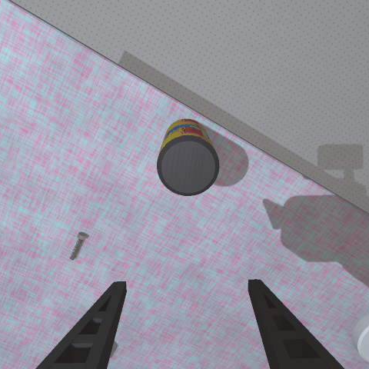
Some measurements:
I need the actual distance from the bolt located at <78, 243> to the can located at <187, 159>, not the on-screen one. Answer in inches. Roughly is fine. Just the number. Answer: 9
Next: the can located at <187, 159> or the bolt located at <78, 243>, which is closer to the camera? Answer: can
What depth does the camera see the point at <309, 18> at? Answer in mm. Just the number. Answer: 1145
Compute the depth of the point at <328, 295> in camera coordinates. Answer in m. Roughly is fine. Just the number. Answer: 0.46
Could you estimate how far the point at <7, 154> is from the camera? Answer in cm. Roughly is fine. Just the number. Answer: 40
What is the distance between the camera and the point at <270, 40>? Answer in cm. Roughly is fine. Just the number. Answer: 117
